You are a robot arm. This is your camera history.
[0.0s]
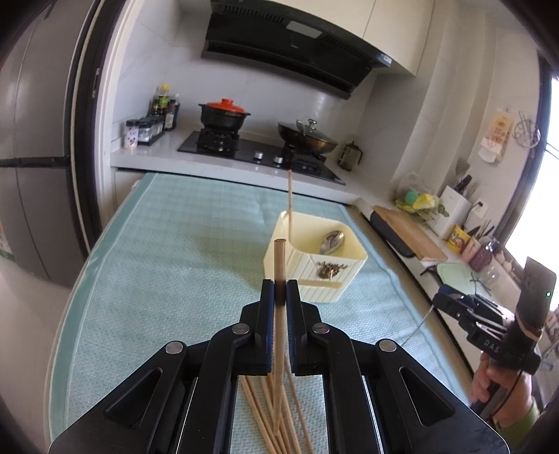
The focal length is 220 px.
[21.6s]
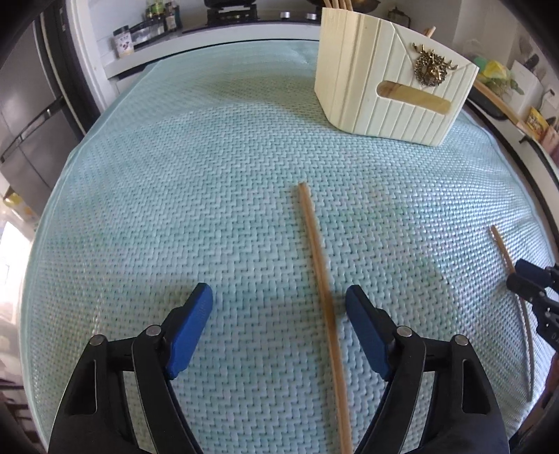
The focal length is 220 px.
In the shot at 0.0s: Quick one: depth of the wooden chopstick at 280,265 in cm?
13.7

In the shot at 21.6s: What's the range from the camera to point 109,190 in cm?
15.9

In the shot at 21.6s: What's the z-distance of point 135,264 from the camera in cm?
12.6

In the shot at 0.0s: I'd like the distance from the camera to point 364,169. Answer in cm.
120.4

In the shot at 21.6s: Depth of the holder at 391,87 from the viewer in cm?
14.2

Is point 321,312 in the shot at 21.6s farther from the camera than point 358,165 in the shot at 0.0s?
No.

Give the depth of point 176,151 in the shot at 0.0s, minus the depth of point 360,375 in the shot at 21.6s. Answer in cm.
62.5

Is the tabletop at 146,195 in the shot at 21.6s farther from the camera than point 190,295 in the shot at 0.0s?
No.

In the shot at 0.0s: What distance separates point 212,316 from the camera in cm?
32.3

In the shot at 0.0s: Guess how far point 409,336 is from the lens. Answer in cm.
39.2

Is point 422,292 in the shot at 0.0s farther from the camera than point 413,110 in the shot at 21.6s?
Yes.

